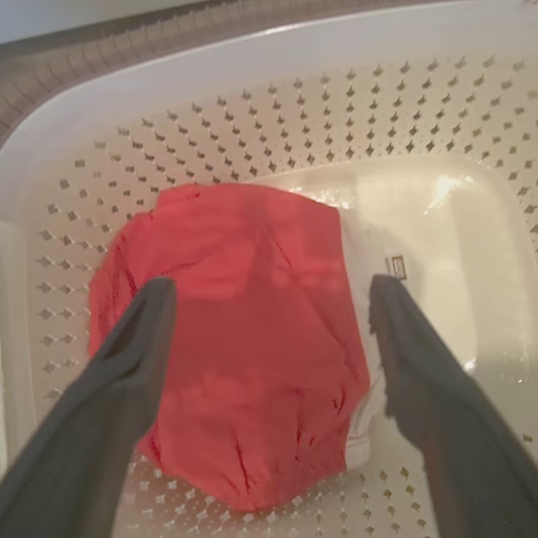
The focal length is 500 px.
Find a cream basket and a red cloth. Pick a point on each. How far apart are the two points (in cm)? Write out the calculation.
Cream basket: at (477, 101), depth ≈ 23.3 cm
Red cloth: at (266, 373), depth ≈ 24.9 cm
Gap in the image plane ≈ 16.6 cm
Depth gap = 24.9 − 23.3 = 1.6 cm
Distance = √(gap in the image plane² + depth gap²) = √(16.6² + 1.6²) = 16.7 cm
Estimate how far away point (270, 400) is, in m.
0.247
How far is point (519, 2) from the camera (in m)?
0.177
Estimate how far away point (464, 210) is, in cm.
32.1
